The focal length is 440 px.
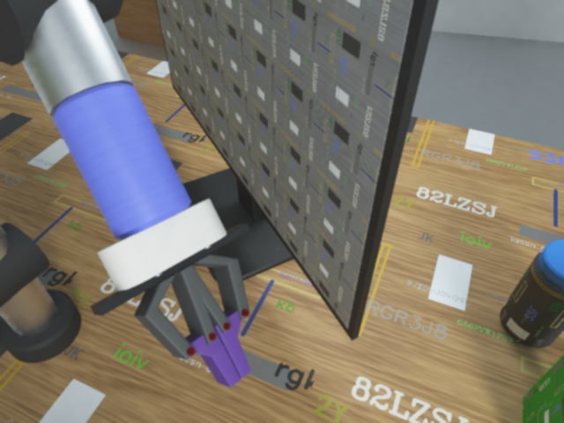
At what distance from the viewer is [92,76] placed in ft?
0.76

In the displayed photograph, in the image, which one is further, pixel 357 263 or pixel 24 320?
pixel 24 320

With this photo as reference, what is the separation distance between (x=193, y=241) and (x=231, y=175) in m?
0.48

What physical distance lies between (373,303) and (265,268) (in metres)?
0.15

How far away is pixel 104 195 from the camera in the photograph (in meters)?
0.24

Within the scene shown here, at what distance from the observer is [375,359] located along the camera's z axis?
0.52 m

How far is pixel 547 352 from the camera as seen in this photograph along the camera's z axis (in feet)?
1.71

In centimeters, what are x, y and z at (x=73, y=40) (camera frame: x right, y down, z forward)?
(-10.9, -9.0, 22.9)

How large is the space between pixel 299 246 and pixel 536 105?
2.08 metres

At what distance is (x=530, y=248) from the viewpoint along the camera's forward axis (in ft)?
2.08

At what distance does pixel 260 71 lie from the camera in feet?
1.36

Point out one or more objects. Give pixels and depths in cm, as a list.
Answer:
- monitor [301, 127]: 37.6 cm

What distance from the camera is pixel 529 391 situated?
47.0 centimetres

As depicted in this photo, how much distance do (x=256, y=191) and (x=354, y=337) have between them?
0.718ft

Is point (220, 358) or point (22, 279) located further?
point (22, 279)

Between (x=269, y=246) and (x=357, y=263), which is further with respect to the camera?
(x=269, y=246)

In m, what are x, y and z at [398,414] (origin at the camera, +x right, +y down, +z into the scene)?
(0.125, 0.218, 0.471)

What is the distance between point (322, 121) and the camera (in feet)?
1.11
